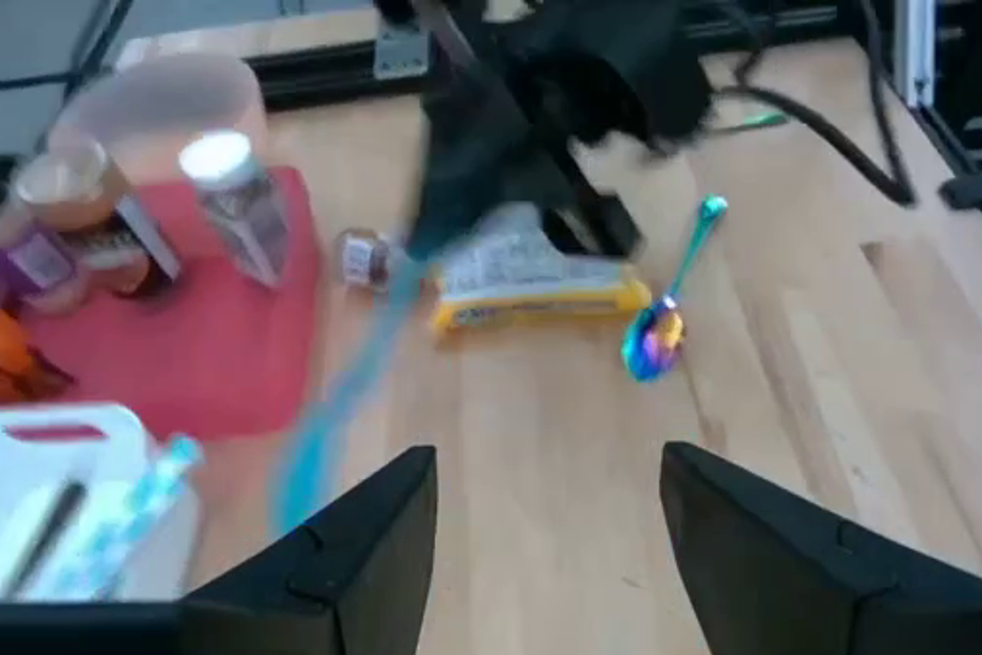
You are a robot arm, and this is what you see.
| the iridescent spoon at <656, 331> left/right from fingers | 9.5 cm right. |
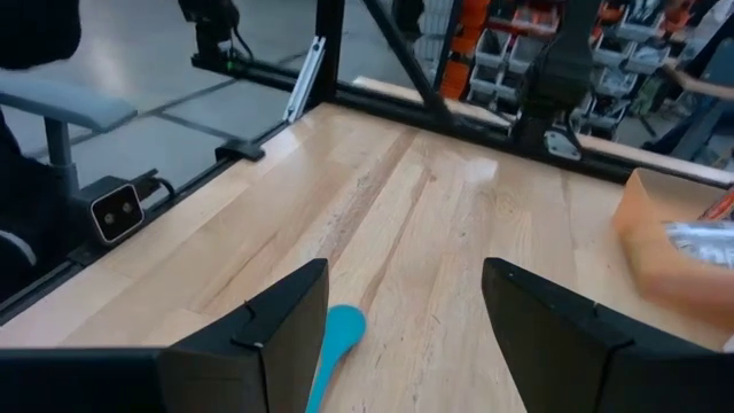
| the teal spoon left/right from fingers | 3.0 cm left. |
